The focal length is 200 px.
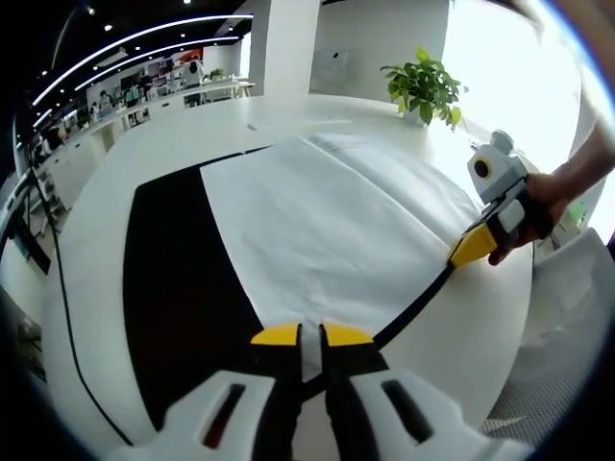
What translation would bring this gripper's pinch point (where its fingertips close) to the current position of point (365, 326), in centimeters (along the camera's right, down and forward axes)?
(3.4, 0.7, 0.9)

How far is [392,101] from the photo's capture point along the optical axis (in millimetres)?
808

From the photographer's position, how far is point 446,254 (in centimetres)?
17.1

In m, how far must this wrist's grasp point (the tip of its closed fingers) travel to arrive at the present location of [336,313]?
0.021

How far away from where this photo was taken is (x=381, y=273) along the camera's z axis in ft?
0.510

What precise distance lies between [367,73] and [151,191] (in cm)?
314.4

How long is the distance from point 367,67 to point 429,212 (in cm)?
308.9

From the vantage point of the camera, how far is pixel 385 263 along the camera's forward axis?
16.2 cm

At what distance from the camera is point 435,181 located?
28.2 cm

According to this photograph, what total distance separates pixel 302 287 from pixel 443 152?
580 millimetres

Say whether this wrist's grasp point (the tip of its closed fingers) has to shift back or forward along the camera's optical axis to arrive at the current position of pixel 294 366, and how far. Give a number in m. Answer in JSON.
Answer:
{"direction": "back", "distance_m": 0.045}

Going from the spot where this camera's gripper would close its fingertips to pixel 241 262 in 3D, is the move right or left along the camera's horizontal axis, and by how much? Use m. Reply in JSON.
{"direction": "left", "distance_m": 0.058}

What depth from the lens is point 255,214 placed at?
0.195 metres

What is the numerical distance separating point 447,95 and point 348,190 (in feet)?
2.445

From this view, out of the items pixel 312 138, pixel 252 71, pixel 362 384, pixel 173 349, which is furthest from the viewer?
pixel 252 71

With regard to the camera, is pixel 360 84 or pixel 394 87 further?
pixel 360 84

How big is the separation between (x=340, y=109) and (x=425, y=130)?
0.366 meters

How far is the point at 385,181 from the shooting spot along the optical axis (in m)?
0.252

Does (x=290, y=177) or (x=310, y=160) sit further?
(x=310, y=160)

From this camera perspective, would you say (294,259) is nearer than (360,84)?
Yes

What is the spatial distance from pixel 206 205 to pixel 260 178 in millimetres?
77

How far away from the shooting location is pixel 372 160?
0.292m

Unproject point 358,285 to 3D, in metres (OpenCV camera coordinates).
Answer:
(0.037, 0.042, 0.147)

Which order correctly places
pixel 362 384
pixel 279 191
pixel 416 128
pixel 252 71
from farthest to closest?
pixel 252 71
pixel 416 128
pixel 279 191
pixel 362 384

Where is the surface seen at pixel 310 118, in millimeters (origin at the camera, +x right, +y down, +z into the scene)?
(2, -311, 503)

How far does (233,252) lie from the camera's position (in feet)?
0.530

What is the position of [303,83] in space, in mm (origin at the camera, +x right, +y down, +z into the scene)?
(-104, -2184, 2428)
